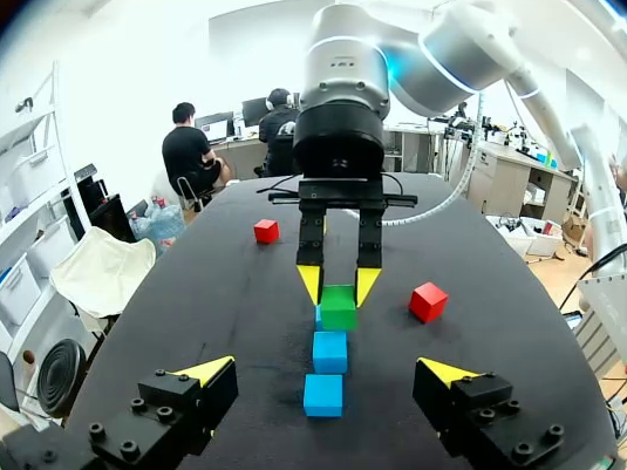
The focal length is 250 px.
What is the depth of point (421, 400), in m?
0.095
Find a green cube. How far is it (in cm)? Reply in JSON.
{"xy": [338, 298], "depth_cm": 22.2}
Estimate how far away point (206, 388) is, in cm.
7.4
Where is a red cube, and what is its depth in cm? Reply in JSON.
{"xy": [428, 301], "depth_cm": 25.0}
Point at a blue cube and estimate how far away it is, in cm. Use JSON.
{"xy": [325, 389], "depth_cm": 18.3}
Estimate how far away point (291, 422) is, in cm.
18.6
